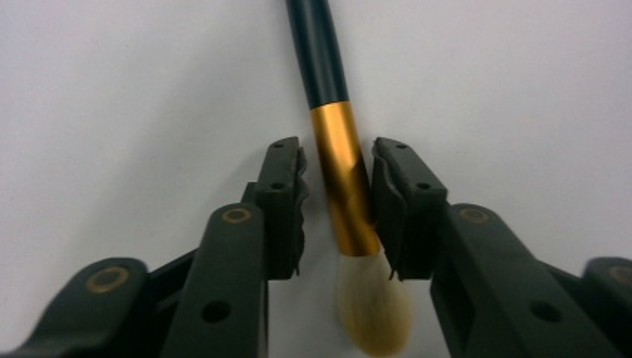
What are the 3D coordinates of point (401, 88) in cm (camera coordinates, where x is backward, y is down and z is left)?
(-10.4, -2.9, -2.7)

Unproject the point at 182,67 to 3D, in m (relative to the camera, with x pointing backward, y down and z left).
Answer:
(-0.103, -0.035, 0.043)

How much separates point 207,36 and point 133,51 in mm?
24

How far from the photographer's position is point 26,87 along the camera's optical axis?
10.3 cm

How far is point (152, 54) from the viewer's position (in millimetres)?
102

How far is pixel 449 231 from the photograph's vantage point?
0.225ft

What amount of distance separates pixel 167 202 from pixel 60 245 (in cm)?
4.0

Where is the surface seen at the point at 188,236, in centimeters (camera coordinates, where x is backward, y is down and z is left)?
(-10.8, 1.9, 4.3)

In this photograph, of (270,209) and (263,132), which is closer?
(270,209)

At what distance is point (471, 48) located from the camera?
0.338ft

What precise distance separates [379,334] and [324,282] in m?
0.024

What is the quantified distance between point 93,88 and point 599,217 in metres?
0.173

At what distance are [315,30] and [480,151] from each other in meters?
0.065

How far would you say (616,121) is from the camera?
0.347ft

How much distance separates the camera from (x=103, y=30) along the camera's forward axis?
10.1cm

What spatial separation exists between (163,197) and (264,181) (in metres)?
0.049

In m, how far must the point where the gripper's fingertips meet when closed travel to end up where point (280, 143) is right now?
0.028

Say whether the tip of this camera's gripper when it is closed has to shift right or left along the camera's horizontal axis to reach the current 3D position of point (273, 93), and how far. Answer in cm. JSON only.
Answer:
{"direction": "left", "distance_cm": 2.4}

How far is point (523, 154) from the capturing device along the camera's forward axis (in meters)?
0.106

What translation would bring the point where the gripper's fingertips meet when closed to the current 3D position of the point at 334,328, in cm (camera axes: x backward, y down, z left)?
(0.0, 5.0, 0.3)

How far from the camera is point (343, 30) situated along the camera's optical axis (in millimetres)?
102

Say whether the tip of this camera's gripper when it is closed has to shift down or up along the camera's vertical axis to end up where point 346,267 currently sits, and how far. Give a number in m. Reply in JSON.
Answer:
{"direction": "down", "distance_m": 0.024}

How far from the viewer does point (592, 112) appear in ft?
0.346

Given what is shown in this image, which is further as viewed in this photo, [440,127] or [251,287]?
[440,127]

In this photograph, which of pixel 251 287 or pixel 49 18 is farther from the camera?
pixel 49 18
